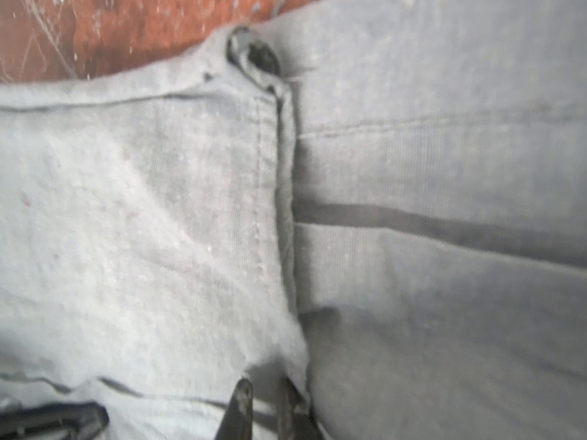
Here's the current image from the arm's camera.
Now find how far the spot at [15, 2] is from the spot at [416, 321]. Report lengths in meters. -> 0.273m
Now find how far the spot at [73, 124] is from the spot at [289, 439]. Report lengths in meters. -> 0.113m
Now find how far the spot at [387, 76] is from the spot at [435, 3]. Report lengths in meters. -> 0.015m
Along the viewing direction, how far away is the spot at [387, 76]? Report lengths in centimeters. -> 7.2cm
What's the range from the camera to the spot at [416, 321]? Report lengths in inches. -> 3.0in
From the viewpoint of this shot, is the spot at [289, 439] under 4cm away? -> no
